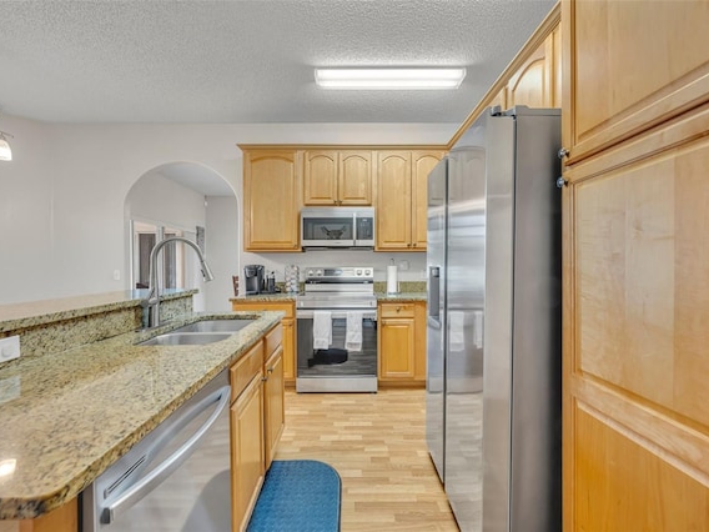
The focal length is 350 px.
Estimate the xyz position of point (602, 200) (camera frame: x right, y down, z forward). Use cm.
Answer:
(64, -17, 90)

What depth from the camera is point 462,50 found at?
262 cm

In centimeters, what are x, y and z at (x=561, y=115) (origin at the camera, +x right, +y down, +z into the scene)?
(67, -49, 114)

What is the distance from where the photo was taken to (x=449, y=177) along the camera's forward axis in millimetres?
1706

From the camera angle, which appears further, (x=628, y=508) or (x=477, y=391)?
(x=477, y=391)

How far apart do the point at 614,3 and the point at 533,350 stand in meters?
0.98

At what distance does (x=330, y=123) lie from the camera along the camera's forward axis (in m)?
3.99

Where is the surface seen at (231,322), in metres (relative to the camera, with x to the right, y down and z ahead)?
(-0.72, 0.33, 2.10)

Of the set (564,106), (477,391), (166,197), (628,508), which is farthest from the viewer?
(166,197)

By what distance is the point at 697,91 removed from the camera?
2.10ft

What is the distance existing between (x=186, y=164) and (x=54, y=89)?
1.27m

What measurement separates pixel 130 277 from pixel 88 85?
204 centimetres

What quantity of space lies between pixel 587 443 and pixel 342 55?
2824mm

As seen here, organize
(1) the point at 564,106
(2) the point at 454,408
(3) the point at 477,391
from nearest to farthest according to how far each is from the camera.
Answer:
1. (1) the point at 564,106
2. (3) the point at 477,391
3. (2) the point at 454,408

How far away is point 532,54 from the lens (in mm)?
1825

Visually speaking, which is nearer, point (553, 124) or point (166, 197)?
point (553, 124)

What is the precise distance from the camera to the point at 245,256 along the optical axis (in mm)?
4064

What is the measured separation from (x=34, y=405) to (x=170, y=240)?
3.45 ft

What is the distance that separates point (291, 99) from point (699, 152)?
3.36 meters

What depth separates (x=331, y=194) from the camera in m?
3.71

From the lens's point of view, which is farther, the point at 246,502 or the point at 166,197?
the point at 166,197

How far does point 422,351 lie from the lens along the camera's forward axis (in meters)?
3.42

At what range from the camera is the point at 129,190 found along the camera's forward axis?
4.14 m
